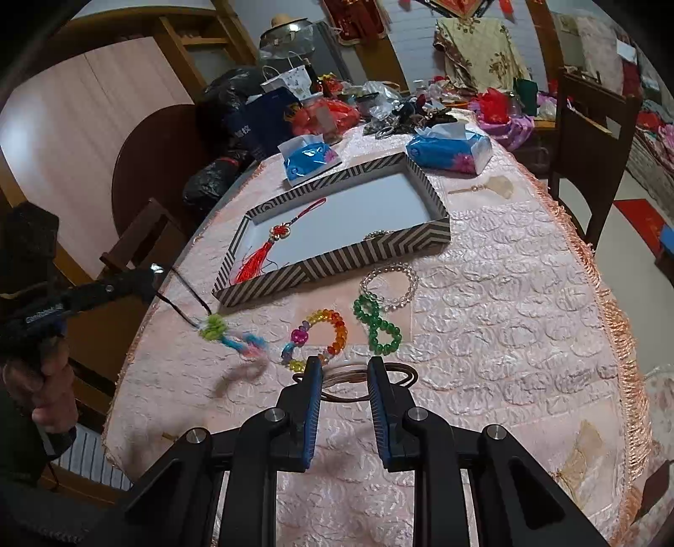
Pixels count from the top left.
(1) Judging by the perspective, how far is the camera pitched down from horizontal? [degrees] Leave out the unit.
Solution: 41
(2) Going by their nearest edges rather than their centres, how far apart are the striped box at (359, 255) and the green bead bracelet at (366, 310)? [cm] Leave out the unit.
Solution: 4.2
